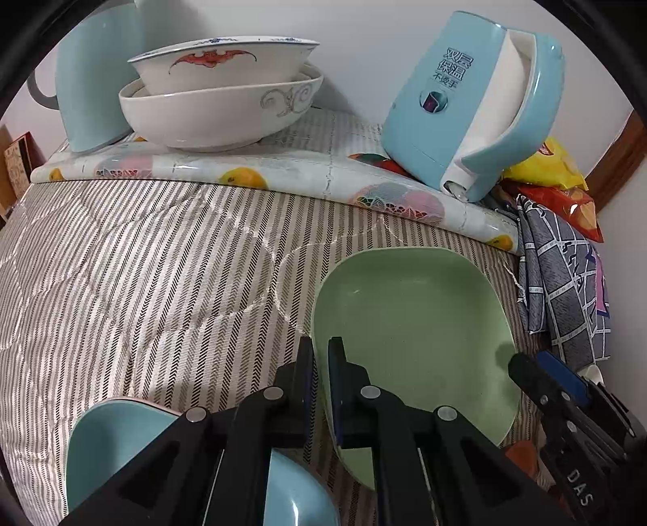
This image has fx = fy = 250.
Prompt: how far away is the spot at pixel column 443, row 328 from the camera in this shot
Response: Approx. 15.7cm.

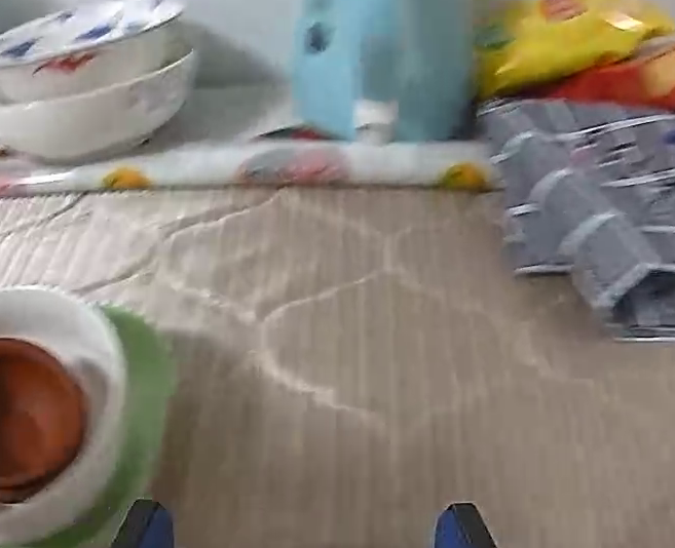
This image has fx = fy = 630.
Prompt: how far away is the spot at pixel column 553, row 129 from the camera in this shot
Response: Approx. 41.0cm.

